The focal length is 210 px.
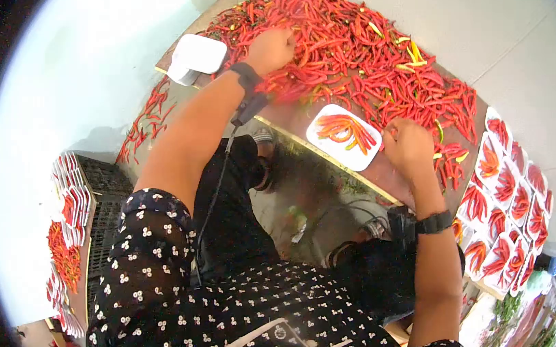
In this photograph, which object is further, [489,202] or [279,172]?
[279,172]

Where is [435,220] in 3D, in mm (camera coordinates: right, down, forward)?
(216, 61, 225)

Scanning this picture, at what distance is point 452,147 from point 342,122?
0.258 meters

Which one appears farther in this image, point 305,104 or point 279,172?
point 279,172

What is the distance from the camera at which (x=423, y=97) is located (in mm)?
360

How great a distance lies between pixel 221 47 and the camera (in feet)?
1.544

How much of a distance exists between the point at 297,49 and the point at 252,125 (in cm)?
37.2

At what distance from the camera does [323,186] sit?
0.665 m

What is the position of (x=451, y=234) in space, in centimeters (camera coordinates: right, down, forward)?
(24.3, 8.2, 21.3)

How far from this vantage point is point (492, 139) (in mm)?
308

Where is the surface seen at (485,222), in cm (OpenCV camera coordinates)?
(50.2, 10.6, 31.2)

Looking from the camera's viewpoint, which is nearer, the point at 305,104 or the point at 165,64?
the point at 305,104

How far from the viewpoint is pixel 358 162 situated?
38.6 cm

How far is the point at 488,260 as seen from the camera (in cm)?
29.5

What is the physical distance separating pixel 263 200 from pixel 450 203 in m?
0.553

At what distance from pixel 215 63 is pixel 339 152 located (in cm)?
38.0

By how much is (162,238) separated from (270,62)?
0.295 metres

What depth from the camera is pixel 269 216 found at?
2.262 feet

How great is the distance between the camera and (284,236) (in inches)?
26.35

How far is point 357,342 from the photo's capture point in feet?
0.522

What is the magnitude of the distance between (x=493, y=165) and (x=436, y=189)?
0.324 m
